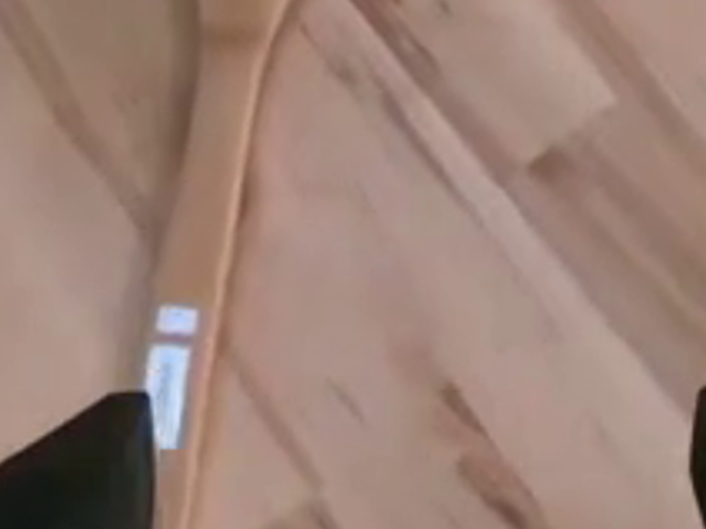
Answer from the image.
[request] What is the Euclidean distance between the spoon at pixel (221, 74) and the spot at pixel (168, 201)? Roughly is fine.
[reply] 4 cm
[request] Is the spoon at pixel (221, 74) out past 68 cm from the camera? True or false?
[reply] False
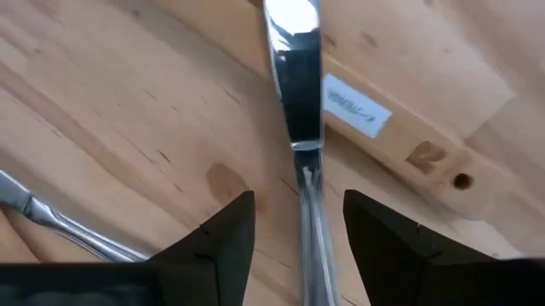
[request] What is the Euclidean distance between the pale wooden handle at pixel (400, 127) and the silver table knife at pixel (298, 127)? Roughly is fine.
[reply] 4 cm
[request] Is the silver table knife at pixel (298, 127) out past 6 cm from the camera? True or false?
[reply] True
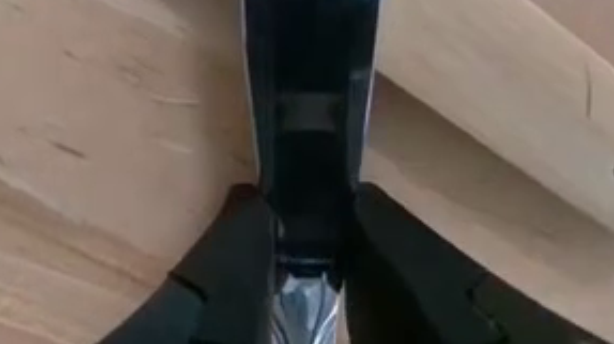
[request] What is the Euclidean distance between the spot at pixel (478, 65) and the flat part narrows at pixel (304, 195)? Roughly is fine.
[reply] 3 cm
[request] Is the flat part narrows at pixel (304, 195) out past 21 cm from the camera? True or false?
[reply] False
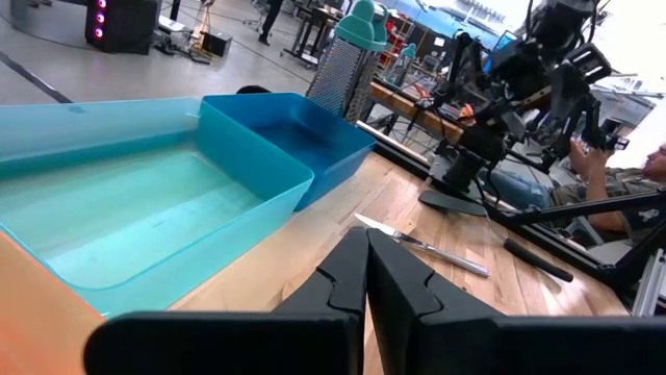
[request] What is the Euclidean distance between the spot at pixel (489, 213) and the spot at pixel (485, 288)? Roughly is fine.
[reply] 31 cm
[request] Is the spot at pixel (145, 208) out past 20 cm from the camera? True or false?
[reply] True
